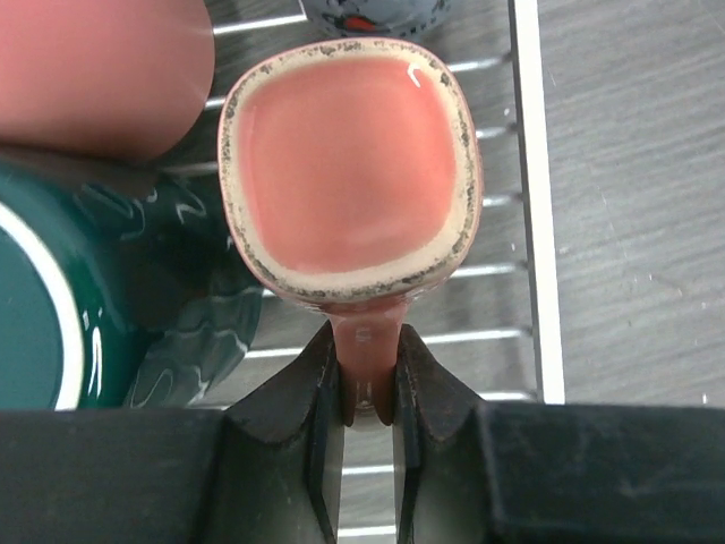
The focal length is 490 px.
From the lens, point [448, 59] is about 20.7 centimeters away.
Point [412, 398] appears at a camera distance of 8.8 centimeters.
Of point [205, 381] and point [316, 273], the more distant from the viewpoint is point [205, 381].
Point [417, 58] has a depth from the camera of 8.0 centimeters.
The segment joining point [412, 398] and point [339, 275] has a length of 2.6 centimeters.
The distance between the camera and point [278, 418] comes out to 7.8 centimeters.
